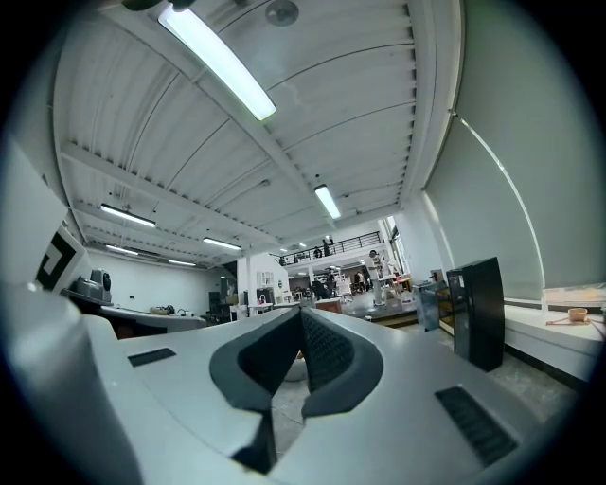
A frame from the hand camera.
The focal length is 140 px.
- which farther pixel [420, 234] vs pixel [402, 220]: pixel [402, 220]
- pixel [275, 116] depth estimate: 1.23 metres
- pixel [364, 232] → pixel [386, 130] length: 4.64 metres
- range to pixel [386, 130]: 1.45 metres
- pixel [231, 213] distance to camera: 2.84 metres
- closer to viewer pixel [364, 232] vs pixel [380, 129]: pixel [380, 129]
